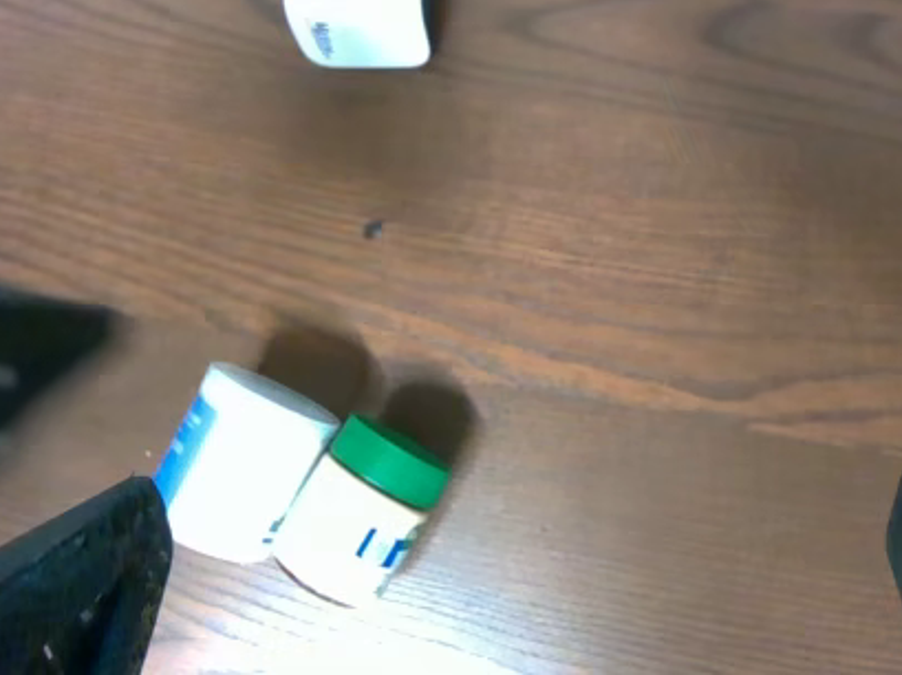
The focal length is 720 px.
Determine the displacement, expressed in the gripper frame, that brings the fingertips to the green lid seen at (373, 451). Left 7.7 centimetres, down 17.2 centimetres, forward 23.5 centimetres
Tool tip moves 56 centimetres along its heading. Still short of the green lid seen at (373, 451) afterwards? No
